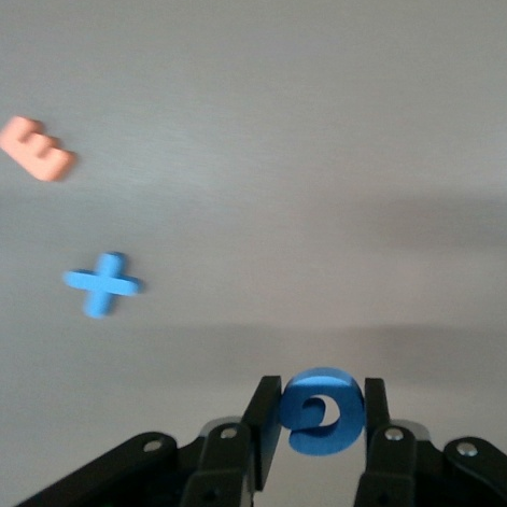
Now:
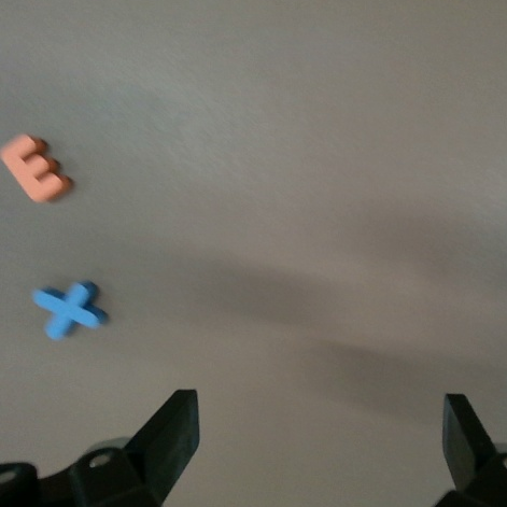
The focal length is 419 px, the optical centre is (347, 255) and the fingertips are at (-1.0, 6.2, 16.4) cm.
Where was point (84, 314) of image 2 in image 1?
[120, 284]
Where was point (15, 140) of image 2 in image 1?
[9, 125]
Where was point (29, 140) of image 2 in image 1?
[23, 121]
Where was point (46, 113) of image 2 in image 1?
[37, 94]
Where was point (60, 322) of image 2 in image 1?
[98, 298]
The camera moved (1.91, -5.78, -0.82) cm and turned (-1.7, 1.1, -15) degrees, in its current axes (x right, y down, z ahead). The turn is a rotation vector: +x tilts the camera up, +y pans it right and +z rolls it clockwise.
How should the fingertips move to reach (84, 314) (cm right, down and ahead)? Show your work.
Same point in image 1: (120, 284)
Lens distortion: small
Corrected for the turn = (120, 284) rotated by (1.7, -1.1, 15) degrees = (111, 210)
Disparity in y = 210 − 314 = -104 px
Pixels from centre = 210 − 255 = -45 px
Depth = (focal length × move down − pixels from centre × move ahead) ÷ disparity = (419 × (-5.78) − (-45) × (-0.82)) ÷ (-104) = (-2421.82 − 36.9) ÷ (-104) = -2458.72 ÷ (-104) = 23.6 cm
Right of the camera ≈ -15.0 cm
Down from the camera ≈ 3.4 cm
Offset = (right, down, depth) − fingertips = (-15.0, 3.4, 23.6) − (-1.0, 6.2, 16.4) = (-14.0, -2.8, 7.2) cm
Between the fingers? no
